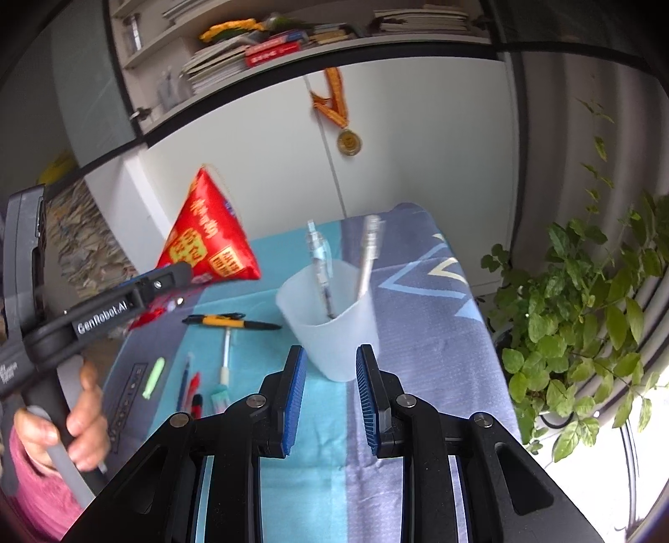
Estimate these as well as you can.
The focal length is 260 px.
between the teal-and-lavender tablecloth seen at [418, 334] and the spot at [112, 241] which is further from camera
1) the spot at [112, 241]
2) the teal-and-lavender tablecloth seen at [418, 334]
1) the spot at [112, 241]

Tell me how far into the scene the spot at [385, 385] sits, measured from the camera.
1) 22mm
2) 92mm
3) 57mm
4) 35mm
2) 92mm

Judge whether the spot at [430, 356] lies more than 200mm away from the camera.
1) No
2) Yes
2) Yes

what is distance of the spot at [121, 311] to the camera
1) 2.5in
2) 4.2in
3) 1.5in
2) 4.2in

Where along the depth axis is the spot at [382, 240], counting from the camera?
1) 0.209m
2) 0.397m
2) 0.397m

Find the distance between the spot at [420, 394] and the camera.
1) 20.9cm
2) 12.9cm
1) 20.9cm

